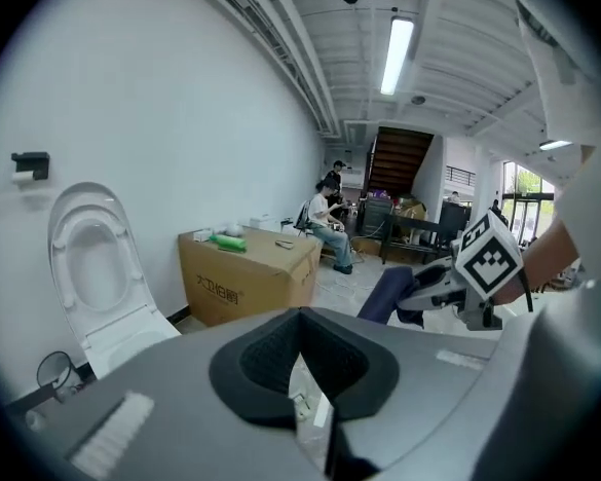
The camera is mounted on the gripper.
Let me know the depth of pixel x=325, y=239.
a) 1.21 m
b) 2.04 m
b
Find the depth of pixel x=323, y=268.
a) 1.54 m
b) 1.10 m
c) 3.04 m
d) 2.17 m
d
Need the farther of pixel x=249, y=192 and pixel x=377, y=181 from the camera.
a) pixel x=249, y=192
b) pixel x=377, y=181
b
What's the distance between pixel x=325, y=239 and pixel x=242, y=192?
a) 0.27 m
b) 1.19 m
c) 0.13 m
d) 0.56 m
b
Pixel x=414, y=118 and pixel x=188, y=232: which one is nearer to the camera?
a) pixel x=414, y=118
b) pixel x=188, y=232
b
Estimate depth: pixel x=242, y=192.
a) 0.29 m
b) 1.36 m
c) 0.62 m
b
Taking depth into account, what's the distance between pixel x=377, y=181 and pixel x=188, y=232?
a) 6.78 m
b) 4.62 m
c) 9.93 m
b
